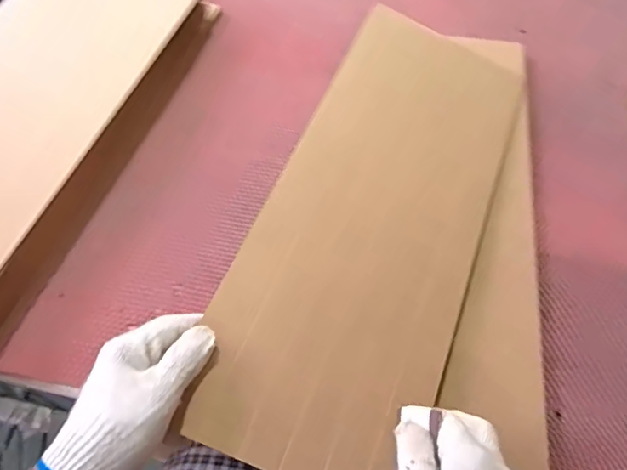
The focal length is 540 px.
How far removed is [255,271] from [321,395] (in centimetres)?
11.5

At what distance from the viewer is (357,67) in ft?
1.950

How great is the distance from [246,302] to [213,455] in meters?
0.182

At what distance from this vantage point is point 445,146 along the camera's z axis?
22.44 inches

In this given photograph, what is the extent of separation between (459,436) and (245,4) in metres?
0.635

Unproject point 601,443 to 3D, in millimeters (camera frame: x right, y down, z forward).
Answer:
(252, 183, 450)

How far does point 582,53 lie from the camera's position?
690 mm

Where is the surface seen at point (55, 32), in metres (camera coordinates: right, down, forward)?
(-0.296, -0.233, 0.657)

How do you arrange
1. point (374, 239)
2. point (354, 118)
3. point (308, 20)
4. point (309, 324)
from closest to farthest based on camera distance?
point (309, 324), point (374, 239), point (354, 118), point (308, 20)

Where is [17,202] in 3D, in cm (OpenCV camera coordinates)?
(-32.9, -3.5, 62.9)

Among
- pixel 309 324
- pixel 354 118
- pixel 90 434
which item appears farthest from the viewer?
pixel 354 118

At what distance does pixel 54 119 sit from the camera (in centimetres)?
64.4

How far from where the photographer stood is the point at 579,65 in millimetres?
677

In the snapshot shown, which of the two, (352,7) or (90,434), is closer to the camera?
(90,434)

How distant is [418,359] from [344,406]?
0.078 m

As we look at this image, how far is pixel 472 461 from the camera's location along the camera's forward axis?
351mm

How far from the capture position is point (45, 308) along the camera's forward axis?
1.752 ft

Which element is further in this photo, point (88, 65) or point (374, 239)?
point (88, 65)

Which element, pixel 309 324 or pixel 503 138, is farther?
pixel 503 138

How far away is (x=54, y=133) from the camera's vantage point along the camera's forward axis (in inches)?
25.26

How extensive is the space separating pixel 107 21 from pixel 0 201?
24.1 cm

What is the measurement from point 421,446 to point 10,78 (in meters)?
0.588

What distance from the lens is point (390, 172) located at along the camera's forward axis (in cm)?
53.7
